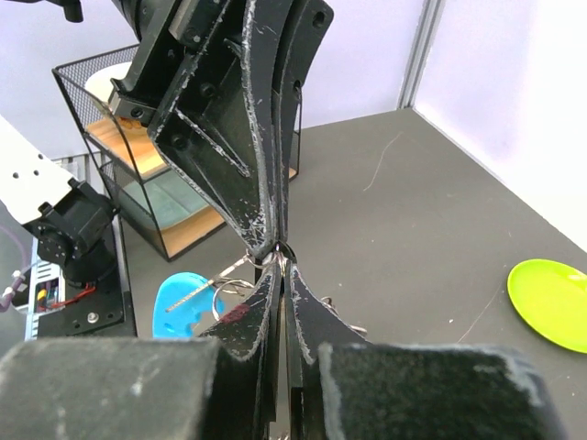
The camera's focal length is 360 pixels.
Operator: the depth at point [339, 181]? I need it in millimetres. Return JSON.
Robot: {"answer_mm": 699}
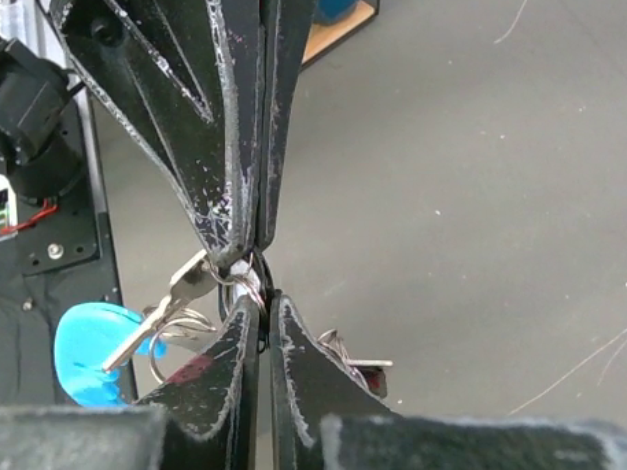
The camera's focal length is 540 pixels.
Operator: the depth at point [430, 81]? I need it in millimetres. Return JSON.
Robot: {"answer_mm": 558}
